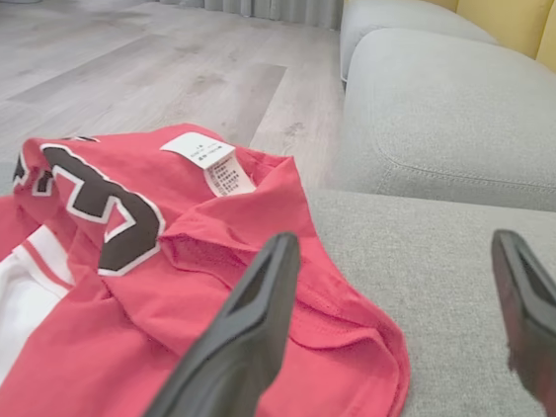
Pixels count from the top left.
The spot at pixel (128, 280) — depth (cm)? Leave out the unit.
23.3
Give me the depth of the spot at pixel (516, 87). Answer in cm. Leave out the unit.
84.8
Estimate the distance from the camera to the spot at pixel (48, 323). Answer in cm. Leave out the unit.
21.5
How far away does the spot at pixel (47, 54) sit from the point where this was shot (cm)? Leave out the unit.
210.1
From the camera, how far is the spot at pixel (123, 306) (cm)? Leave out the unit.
22.4
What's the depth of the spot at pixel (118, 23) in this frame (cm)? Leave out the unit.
279.6
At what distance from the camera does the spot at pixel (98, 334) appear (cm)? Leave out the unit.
21.6
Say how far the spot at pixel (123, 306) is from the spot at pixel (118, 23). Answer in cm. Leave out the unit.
287.3
